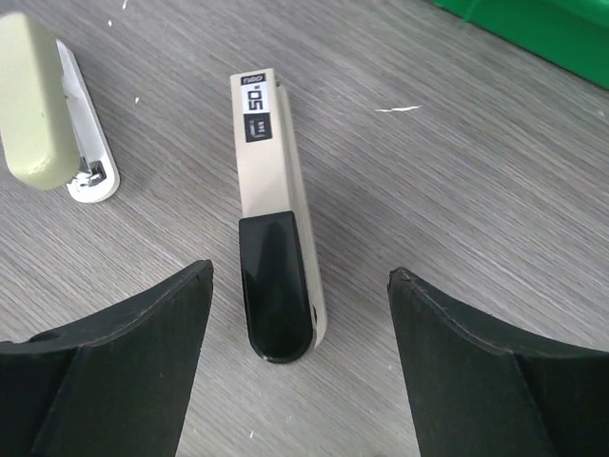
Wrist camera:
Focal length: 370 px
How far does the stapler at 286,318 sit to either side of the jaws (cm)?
Taken left-right from the claw, the stapler at 286,318 is located 0.5 cm left.
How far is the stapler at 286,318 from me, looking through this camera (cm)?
The stapler at 286,318 lies at roughly 15.2 cm from the camera.
